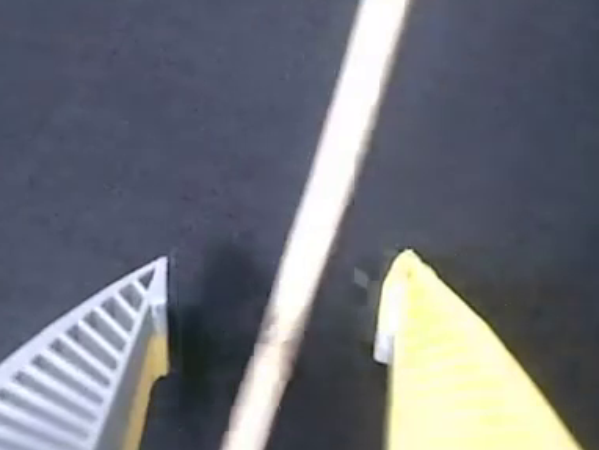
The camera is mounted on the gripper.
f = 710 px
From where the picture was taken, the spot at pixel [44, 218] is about 6 inches away.
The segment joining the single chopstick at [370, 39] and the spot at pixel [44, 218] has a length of 3 inches.
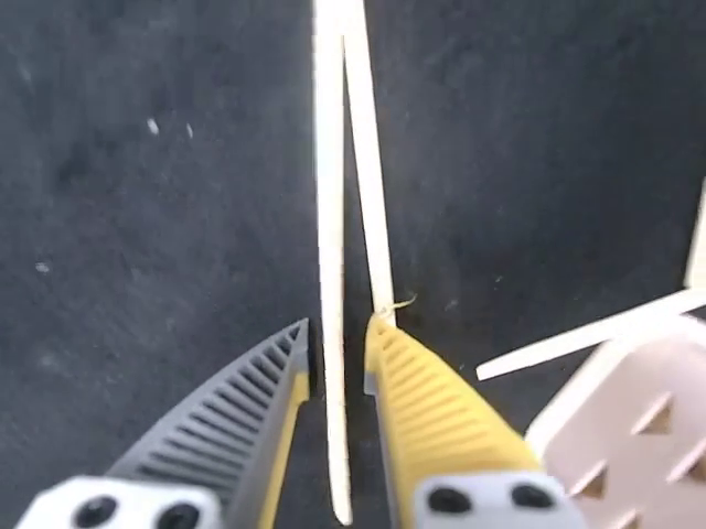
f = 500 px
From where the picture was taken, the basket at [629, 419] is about 6 inches away.
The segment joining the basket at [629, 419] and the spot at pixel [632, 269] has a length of 2 inches.
